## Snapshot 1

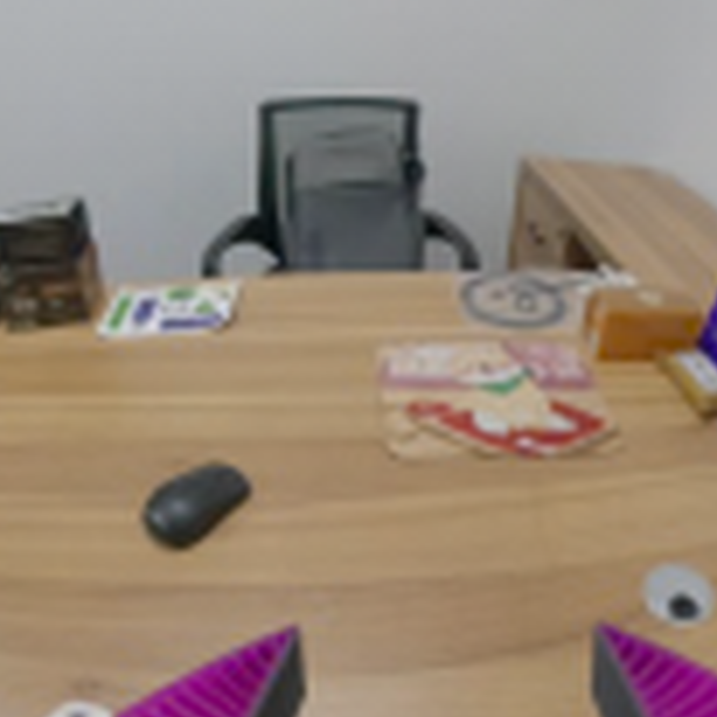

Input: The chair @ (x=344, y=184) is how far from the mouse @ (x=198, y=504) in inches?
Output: Approximately 43.0 inches.
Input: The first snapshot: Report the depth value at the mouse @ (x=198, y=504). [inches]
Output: Approximately 20.2 inches.
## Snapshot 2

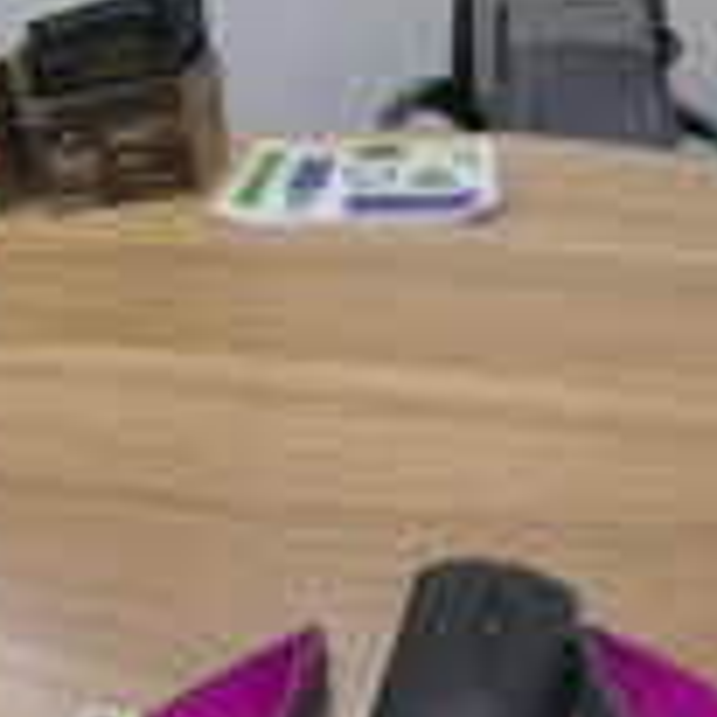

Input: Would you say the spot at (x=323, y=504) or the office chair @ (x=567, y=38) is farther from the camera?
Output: The office chair @ (x=567, y=38).
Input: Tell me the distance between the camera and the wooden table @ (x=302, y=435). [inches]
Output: Approximately 10.5 inches.
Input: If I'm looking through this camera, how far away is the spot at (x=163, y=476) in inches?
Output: Approximately 10.1 inches.
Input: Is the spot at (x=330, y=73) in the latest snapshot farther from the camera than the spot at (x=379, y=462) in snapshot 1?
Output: Yes.
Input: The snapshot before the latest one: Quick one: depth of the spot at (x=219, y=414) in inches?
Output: Approximately 26.0 inches.
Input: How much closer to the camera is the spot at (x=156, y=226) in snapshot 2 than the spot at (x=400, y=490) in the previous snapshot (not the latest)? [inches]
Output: 5.6 inches.
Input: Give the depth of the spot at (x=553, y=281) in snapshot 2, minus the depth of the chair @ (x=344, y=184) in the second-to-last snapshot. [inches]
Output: -43.9 inches.
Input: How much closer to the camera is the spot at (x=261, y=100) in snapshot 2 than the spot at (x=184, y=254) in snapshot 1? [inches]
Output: 18.7 inches.
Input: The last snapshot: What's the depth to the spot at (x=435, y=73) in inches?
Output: Approximately 58.7 inches.
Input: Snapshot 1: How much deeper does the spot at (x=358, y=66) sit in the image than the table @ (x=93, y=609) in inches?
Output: Approximately 52.0 inches.
